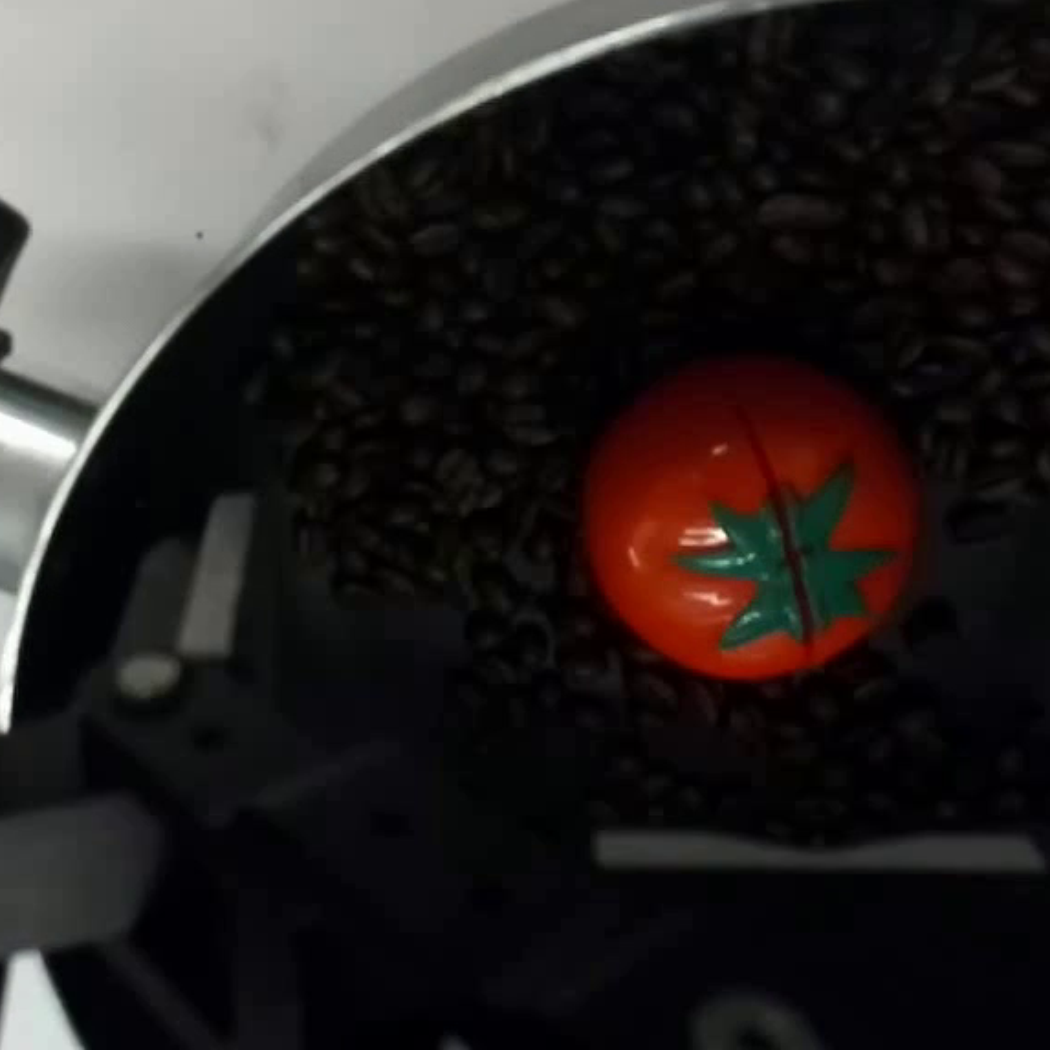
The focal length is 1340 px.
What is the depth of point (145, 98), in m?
0.27
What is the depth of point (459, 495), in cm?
28.0
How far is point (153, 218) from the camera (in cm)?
28.3
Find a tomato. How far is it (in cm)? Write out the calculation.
Location: (746, 497)
Opposite edges: (583, 518), (918, 518)
Span in pixels = 918 - 583 = 335 px
Physical span ≈ 5.8 cm
Depth = focal length * physical span / span in pixels = 1340 * 5.8 / 335 = 23.2 cm
